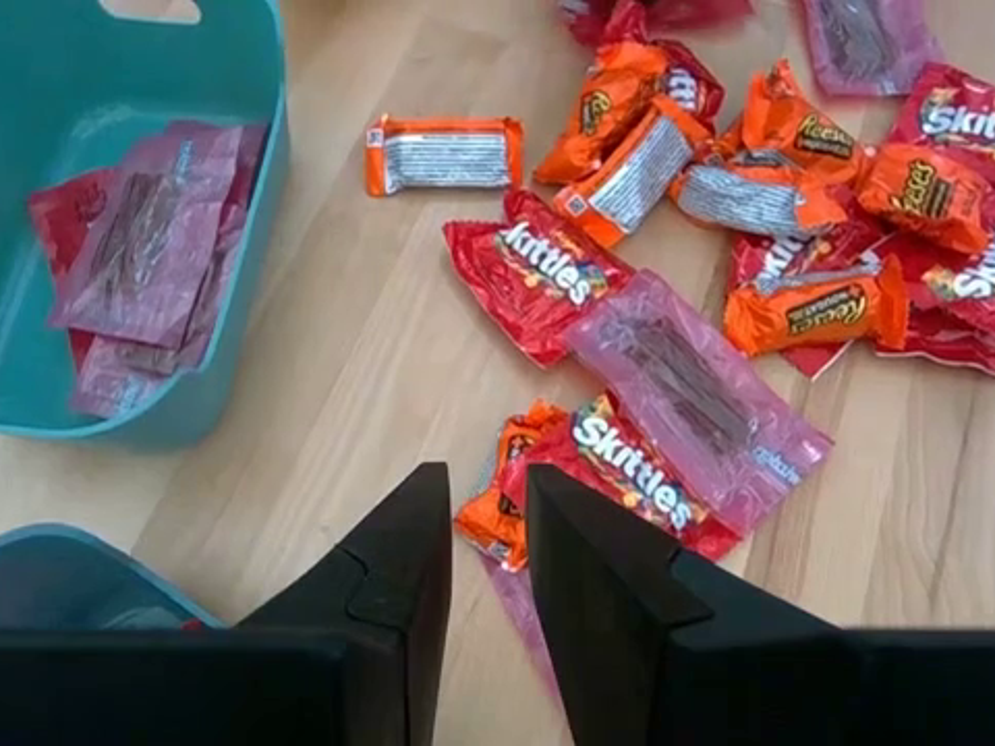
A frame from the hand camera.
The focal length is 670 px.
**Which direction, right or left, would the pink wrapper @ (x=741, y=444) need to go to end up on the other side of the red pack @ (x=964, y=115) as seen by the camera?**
right

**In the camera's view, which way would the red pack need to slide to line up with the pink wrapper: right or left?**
left

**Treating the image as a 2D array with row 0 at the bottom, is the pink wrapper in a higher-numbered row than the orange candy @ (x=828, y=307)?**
no

